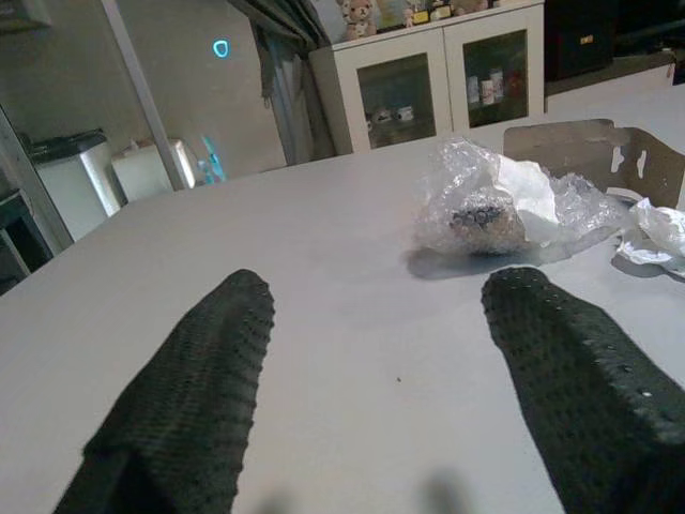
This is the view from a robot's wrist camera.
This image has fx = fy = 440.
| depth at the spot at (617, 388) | 6 cm |
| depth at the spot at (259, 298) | 9 cm |
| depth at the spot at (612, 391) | 6 cm |
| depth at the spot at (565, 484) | 7 cm |
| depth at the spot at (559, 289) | 8 cm |
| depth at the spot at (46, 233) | 133 cm |
